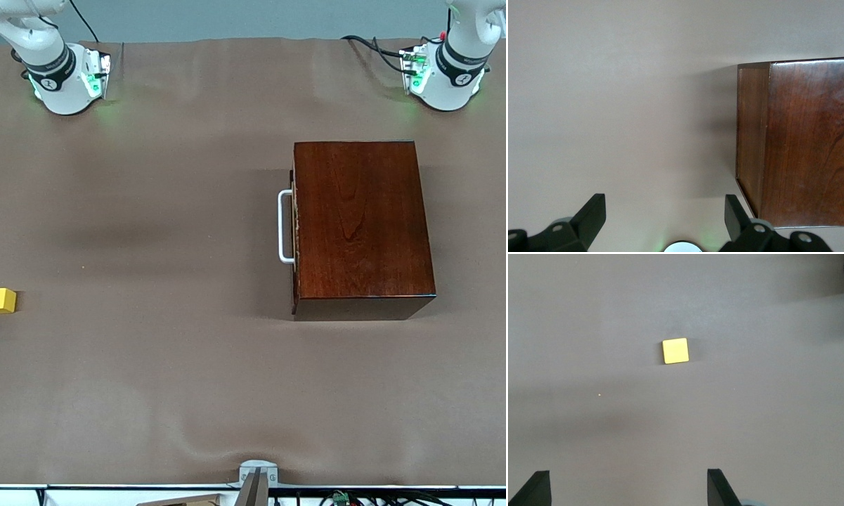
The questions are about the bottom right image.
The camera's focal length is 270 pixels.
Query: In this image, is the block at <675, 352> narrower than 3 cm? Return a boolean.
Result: false
